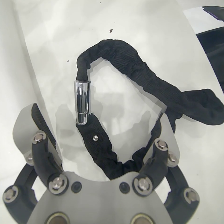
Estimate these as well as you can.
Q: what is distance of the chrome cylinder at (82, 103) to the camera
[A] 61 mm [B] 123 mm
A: B
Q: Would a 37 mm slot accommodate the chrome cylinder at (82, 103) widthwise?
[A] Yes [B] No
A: A
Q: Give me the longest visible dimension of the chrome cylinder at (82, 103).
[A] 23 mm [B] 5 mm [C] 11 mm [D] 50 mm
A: D
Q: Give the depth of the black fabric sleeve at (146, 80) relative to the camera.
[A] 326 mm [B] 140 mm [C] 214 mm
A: B
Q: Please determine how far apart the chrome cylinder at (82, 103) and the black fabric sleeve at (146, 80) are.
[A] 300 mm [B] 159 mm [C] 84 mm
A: C
